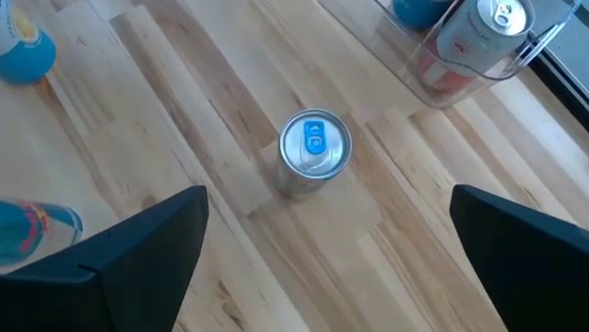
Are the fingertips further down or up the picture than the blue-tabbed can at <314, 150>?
The fingertips are further down in the picture.
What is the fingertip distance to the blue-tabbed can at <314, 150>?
I estimate 13.8 centimetres.
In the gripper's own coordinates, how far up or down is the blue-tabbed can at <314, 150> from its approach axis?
It's 3.8 centimetres down in the gripper's frame.
